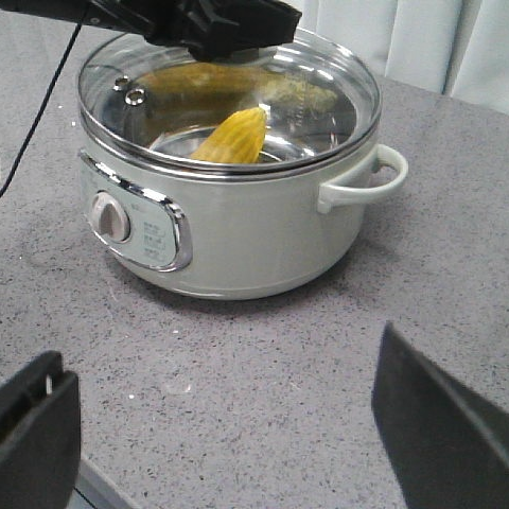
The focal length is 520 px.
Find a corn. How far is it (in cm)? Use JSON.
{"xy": [235, 142], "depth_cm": 44.7}
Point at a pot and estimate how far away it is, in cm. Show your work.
Location: (229, 230)
Edge pixels: (82, 170), (405, 160)
Apparent span = √((405 - 82)² + (170 - 160)²) = 323 px
Physical span ≈ 23.3 cm
Depth = focal length × physical span / apparent span = 520 × 23.3 / 323 = 37.5 cm
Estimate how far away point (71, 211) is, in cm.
52.5
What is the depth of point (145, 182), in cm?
35.2
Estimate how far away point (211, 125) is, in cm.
52.5
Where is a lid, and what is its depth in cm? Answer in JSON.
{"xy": [314, 79], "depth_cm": 46.2}
